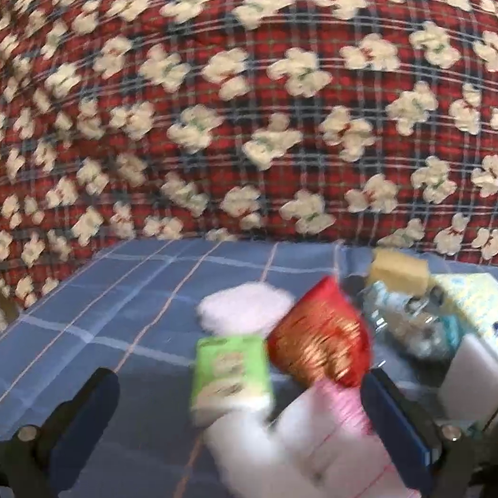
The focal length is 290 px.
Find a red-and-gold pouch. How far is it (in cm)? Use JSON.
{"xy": [321, 344], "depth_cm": 19.1}
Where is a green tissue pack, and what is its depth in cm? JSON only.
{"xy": [231, 377], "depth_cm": 18.5}
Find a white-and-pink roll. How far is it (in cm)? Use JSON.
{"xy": [347, 476], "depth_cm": 11.0}
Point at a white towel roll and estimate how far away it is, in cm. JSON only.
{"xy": [262, 467], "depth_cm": 12.9}
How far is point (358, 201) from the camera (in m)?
0.378
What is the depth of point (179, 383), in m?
0.215
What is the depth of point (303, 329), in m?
0.201
